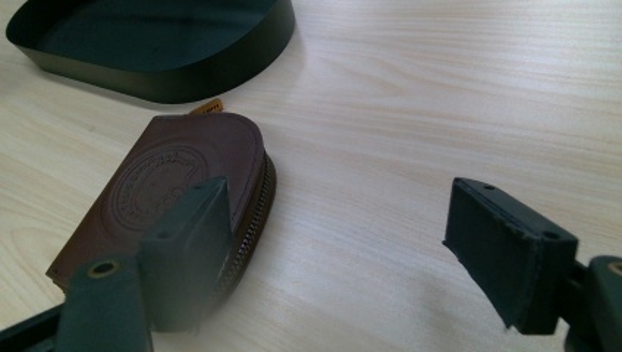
**The pouch at (173,188) is less than 0.08 m from camera, true? Write 1 for yes and 0 for no.**
0

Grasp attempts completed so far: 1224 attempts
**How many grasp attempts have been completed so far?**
1224 attempts

**Tell me how far into the scene pixel (156,173) sits, measured from the camera. Reply in plain English.**
I'd estimate 0.158 m.

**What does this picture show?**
A brown zippered pouch sits on a pale wood-grain surface between the dark fingers of a gripper, with part of a dark tray behind it.

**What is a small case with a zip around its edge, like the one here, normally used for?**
It is normally used to keep small belongings together and safe.

**Q: distance between pixel (106,203) and the pouch at (173,188)? Reply in plain English.**
Straight line: 0.034 m.

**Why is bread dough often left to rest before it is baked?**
Resting gives the yeast time to make gas, so the dough rises.

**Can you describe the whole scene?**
The view looks down on a light surface with a wood-grain pattern. A brown case with a round stamped design lies on the left, and a dark, round-ended tray is partly visible at the top left. Two dark gripper fingers reach in from the lower left and right, and the rest of the surface is mostly empty.

